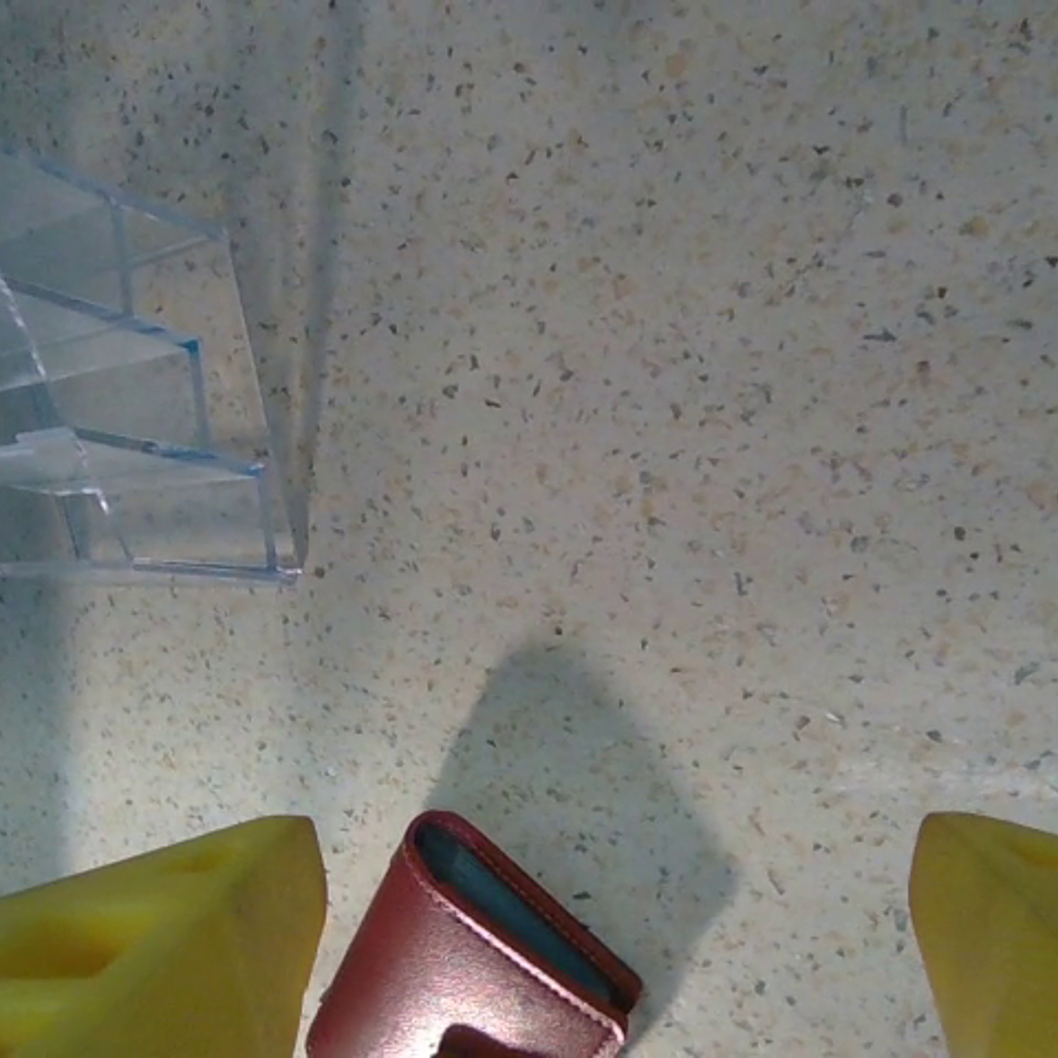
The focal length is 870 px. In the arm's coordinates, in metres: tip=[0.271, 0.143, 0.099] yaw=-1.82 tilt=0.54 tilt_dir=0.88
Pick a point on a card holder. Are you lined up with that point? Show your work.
Card holder: pixel (457, 970)
Spot straight below the gripper: (830, 617)
Error right in the picture ≈ -0.082 m
Error up in the picture ≈ -0.100 m
Picture right, in the arm's axes = (cos(yaw), sin(yaw)) = (cos(-1.82), sin(-1.82)) = (-0.247, -0.969)
Picture up, in the arm's axes = (-sin(yaw), cos(yaw)) = (0.969, -0.247)
Move = error right × picture right + error up × picture up = -0.082 × (-0.247, -0.969) + (-0.100) × (0.969, -0.247) = (-0.077, 0.104) m
Goal = tip + move = (0.271, 0.143) + (-0.077, 0.104) = (0.194, 0.247) m
Length of the move = √((-0.077)² + 0.104²) = 0.129 m
Lined up (within 0.02 m)? 0.129 ≥ 0.02, so no
